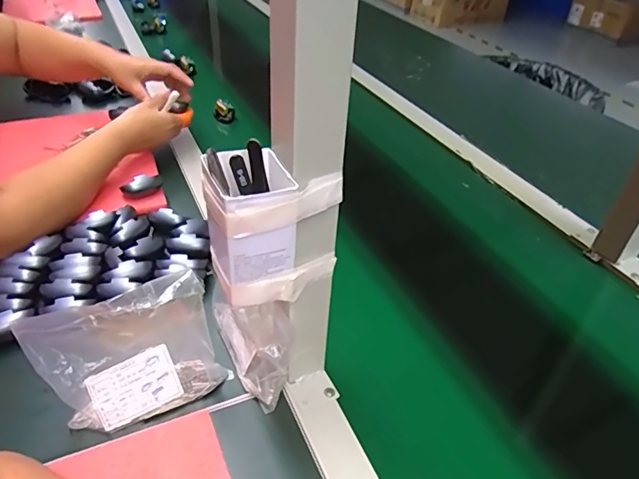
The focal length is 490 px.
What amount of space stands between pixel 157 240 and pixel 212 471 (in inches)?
11.37

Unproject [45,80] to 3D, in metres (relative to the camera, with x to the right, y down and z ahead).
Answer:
(-0.510, -0.296, 0.880)

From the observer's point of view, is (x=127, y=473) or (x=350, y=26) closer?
(x=350, y=26)

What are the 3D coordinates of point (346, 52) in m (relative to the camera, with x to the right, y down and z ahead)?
(0.016, -0.108, 0.281)

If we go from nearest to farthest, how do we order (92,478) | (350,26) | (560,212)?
(350,26) < (92,478) < (560,212)

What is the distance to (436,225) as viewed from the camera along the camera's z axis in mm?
583

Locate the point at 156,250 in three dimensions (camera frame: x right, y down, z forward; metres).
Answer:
(-0.195, 0.014, 0.573)

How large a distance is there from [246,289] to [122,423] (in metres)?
0.175

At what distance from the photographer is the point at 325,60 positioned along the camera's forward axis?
27.7 cm

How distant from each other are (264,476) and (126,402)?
0.132 m

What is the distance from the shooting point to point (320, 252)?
370mm

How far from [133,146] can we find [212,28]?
1385 mm

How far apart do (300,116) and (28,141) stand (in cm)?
72.8

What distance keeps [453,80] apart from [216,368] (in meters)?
0.872

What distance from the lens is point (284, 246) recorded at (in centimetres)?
34.2

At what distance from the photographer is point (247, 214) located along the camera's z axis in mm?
310

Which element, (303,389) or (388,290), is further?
(388,290)

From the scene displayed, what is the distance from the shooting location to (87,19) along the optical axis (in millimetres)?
1205

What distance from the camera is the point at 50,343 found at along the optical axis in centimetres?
37.7

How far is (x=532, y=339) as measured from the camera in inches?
27.59

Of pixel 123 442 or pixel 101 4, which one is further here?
pixel 101 4

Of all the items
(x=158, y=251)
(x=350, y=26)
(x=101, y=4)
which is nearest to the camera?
(x=350, y=26)

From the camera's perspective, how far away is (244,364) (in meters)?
0.453
